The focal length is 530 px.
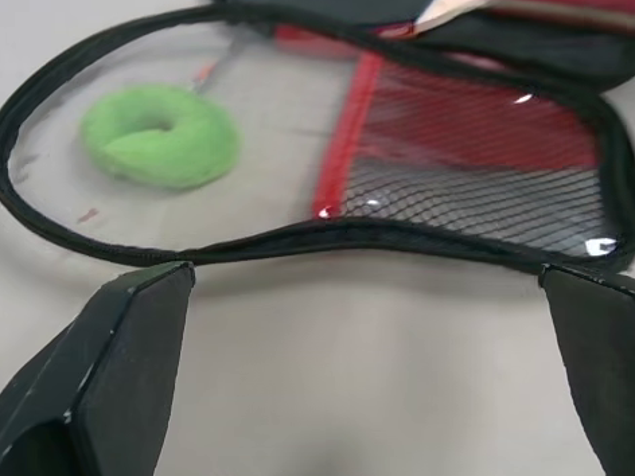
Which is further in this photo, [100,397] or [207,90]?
[207,90]

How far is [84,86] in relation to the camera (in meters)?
0.266

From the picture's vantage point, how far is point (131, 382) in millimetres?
71

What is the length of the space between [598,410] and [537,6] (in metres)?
0.261

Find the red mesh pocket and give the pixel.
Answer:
[460,166]

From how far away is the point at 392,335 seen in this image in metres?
0.167

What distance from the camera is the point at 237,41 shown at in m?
0.290

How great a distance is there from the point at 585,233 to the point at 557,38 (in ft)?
0.431

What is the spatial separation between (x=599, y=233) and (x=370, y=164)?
8.9 centimetres

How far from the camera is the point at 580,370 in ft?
0.293

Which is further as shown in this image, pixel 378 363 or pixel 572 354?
pixel 378 363

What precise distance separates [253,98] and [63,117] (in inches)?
3.54

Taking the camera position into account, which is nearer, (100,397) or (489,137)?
(100,397)

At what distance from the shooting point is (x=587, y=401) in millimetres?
86

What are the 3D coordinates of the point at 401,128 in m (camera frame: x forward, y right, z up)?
(0.229, 0.036, 0.047)

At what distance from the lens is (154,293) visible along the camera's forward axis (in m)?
0.082

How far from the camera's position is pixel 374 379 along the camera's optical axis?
0.510 feet

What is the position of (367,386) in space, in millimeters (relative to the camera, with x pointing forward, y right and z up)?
(154, 15, -43)
